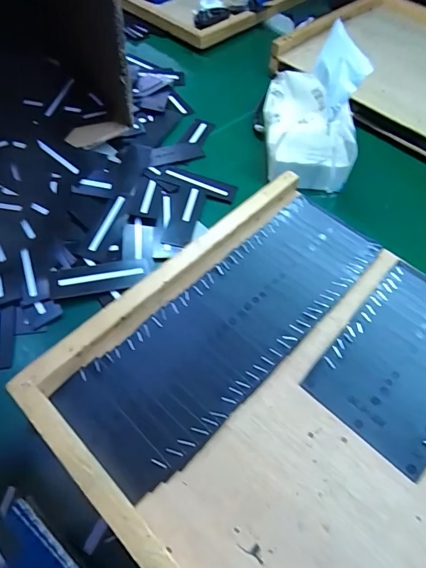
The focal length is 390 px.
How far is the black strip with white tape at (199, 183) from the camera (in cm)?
45.4
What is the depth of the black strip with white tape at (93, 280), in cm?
36.8
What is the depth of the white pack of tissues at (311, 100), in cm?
44.8
